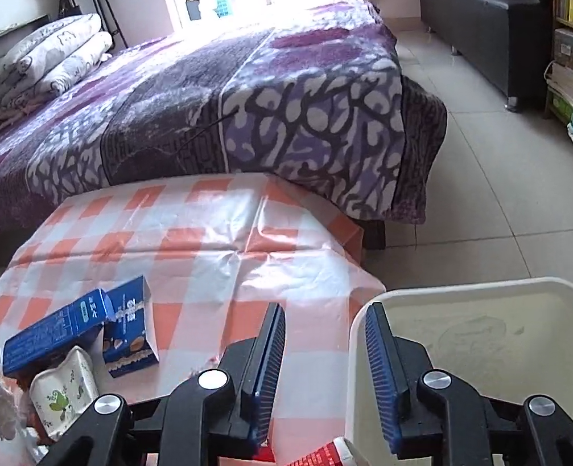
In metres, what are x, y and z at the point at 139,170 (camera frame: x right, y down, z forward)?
(-0.266, -0.110, 0.583)

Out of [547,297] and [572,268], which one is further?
[572,268]

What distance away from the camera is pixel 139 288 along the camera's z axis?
350mm

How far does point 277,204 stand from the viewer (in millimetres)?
451

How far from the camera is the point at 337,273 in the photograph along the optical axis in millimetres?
333

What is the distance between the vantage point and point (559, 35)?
2.167ft

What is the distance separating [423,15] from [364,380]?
7.869ft

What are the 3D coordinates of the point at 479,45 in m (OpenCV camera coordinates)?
(0.712, -0.719, 1.046)

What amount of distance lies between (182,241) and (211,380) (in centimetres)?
35.0

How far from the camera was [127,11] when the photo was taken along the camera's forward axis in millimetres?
2145

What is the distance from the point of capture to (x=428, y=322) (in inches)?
11.89

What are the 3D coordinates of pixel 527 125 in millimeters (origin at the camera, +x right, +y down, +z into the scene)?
(761, -349, 893)

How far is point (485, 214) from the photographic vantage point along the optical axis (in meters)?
0.68

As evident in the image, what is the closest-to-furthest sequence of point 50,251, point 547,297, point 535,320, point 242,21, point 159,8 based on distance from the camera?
point 547,297
point 535,320
point 50,251
point 242,21
point 159,8

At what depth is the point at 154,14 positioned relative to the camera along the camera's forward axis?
7.128ft

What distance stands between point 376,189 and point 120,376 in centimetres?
40.3

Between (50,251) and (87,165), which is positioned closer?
(50,251)

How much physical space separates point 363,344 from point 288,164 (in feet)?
1.05

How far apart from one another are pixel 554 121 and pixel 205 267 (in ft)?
3.83

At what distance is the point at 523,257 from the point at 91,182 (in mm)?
869

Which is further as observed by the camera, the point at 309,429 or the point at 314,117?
the point at 314,117

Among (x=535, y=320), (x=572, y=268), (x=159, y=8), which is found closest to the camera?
(x=535, y=320)

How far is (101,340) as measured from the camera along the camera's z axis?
1.087ft
